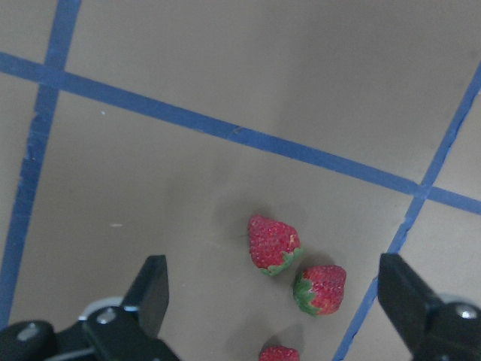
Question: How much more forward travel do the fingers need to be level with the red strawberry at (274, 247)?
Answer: about 4 centimeters

